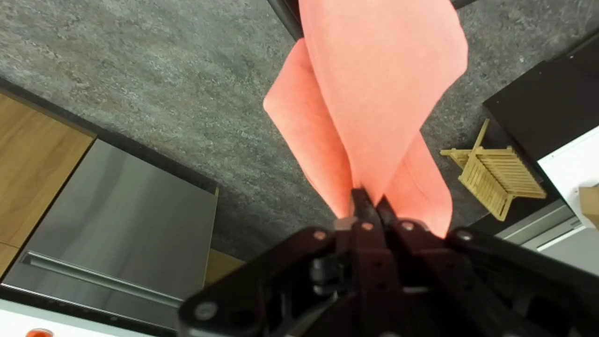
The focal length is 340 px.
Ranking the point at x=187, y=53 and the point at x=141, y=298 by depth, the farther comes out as the point at x=187, y=53.
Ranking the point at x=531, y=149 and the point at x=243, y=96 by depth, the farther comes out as the point at x=243, y=96.
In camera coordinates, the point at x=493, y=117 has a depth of 5ft.
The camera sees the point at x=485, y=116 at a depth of 6ft.
